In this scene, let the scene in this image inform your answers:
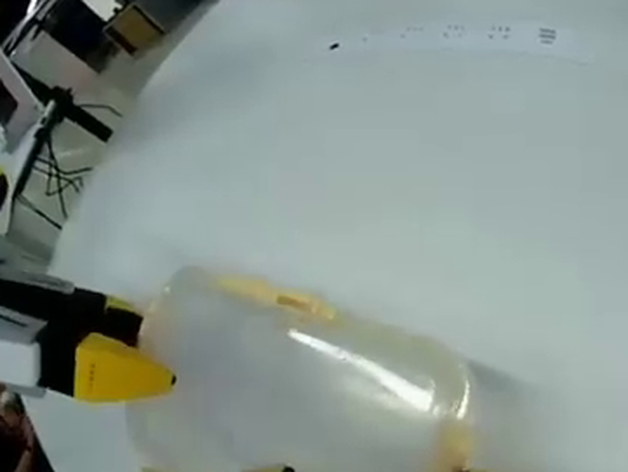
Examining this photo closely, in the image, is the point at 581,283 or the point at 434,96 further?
the point at 434,96

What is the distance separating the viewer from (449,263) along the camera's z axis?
198 mm

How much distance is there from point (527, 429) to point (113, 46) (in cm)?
639.7

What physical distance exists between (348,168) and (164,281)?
0.644 feet

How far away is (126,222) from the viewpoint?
0.427 metres

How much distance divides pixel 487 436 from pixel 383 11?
1.387 feet

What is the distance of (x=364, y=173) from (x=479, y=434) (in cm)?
18.5

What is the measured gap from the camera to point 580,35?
0.227 meters

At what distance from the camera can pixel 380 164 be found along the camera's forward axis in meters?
0.256

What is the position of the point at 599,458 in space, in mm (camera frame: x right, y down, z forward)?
(135, 100, 111)

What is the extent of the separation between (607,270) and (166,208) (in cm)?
39.4

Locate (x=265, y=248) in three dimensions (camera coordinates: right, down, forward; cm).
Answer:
(-3.6, 0.8, 27.4)

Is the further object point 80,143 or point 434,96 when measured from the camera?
point 80,143

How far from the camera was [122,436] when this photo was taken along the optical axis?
279 mm

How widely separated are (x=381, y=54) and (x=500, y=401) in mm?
308

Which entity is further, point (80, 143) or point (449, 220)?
point (80, 143)

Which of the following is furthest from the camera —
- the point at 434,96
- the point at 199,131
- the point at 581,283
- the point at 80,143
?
the point at 80,143

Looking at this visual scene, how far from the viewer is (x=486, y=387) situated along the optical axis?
15.8 centimetres

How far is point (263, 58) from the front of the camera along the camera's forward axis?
434mm

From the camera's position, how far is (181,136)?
44.2 centimetres

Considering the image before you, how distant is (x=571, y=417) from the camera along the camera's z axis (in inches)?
5.07

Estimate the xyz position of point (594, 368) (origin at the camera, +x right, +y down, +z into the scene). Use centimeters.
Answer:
(13.7, 5.9, 13.3)

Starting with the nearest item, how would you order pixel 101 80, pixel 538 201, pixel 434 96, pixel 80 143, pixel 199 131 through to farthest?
pixel 538 201 < pixel 434 96 < pixel 199 131 < pixel 80 143 < pixel 101 80
